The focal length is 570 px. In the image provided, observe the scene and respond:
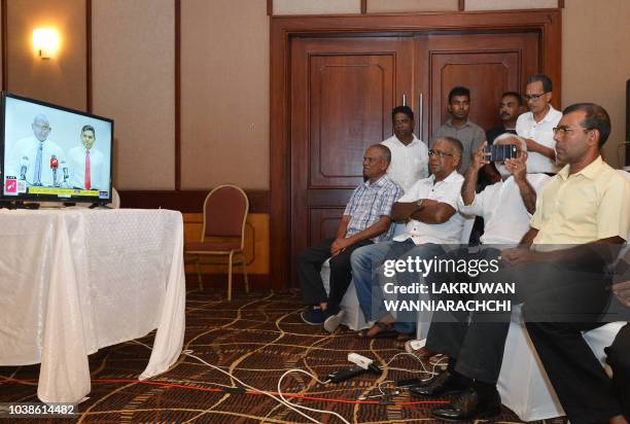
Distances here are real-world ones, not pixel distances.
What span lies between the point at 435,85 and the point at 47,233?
380 cm

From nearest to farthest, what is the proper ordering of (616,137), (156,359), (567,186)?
(567,186)
(156,359)
(616,137)

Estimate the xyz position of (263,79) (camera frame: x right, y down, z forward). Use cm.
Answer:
(-47, -121, 522)

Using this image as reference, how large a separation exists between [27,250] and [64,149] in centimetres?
65

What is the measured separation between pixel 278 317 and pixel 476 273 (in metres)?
1.80

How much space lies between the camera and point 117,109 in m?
5.40

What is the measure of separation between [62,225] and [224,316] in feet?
6.84

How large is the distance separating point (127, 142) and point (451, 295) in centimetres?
378

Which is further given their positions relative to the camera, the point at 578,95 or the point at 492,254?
the point at 578,95

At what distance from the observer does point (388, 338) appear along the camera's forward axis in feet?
11.5

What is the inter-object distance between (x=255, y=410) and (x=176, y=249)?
958 millimetres

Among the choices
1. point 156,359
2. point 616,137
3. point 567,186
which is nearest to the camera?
point 567,186

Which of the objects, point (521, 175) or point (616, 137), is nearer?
point (521, 175)

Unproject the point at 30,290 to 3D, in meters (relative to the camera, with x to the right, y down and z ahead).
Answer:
(-1.09, 0.30, 2.19)

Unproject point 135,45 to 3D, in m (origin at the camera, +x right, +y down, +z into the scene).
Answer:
(-1.68, -1.55, 5.35)

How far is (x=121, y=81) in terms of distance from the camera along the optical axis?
5.38 meters

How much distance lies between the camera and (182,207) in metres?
5.36

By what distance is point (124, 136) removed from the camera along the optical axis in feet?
17.7

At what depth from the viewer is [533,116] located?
11.9ft

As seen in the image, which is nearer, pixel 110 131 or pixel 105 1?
pixel 110 131

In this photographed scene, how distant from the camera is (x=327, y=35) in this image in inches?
205

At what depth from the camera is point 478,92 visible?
5062 mm

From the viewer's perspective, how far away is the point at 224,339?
3418 millimetres
